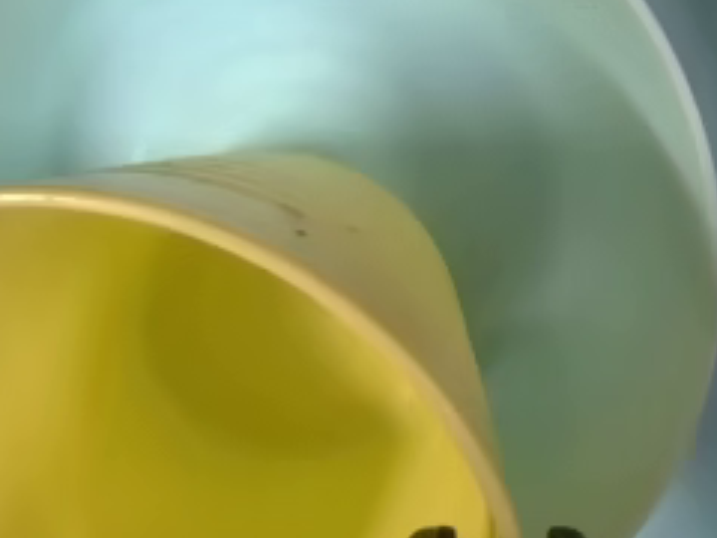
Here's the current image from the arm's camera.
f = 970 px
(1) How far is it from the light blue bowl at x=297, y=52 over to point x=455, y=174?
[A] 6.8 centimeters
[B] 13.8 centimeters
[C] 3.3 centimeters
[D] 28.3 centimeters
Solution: [C]
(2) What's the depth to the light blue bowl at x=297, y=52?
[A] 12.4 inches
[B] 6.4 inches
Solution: [B]
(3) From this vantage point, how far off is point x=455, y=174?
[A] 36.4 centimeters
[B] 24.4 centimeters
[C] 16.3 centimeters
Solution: [C]
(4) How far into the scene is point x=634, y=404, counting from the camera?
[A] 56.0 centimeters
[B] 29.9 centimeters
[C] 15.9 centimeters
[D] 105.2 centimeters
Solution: [C]
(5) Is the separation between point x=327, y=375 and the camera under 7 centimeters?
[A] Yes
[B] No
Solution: [B]
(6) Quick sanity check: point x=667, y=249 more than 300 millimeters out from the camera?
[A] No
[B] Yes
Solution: [A]
